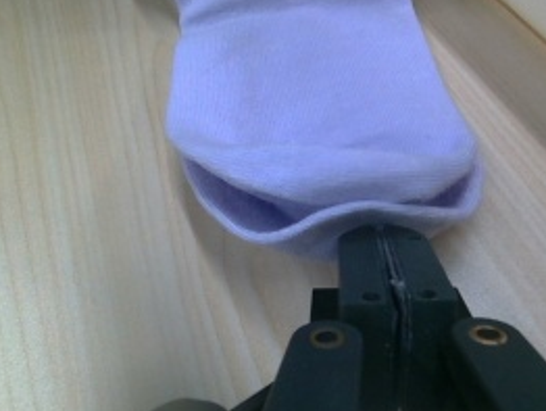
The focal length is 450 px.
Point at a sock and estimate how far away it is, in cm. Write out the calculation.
Pixel: (319, 134)
Edge pixels: (167, 122), (463, 122)
Span in the image = 463 - 167 = 296 px
Physical span: about 7.5 cm
Depth = focal length * physical span / span in the image = 450 * 7.5 / 296 = 11.4 cm
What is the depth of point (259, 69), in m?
0.135
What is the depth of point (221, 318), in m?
0.113
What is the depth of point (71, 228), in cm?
12.8
